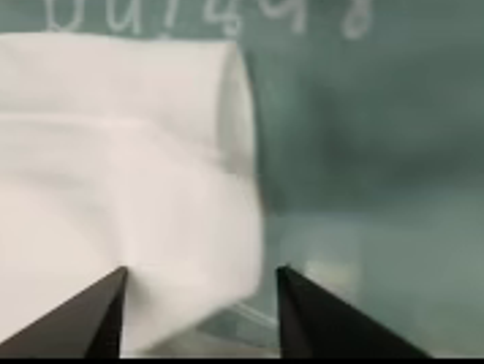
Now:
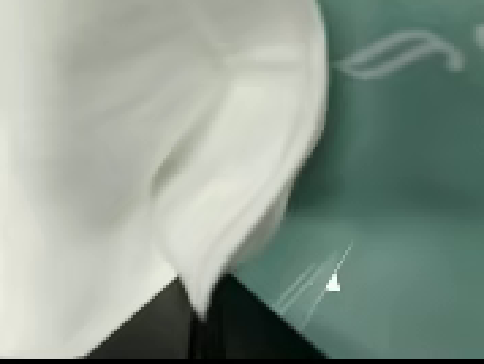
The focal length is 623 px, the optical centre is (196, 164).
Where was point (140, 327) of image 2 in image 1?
on the gripper
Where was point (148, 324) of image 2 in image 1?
on the gripper
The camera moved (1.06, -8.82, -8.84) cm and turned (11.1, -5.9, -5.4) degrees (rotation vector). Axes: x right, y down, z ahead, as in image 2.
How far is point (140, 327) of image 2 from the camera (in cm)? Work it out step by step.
In image 1: it moves with the camera, so can't triangulate
Estimated depth ≈ 14.4 cm
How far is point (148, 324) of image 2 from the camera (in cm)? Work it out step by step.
In image 1: it moves with the camera, so can't triangulate
Estimated depth ≈ 14.5 cm
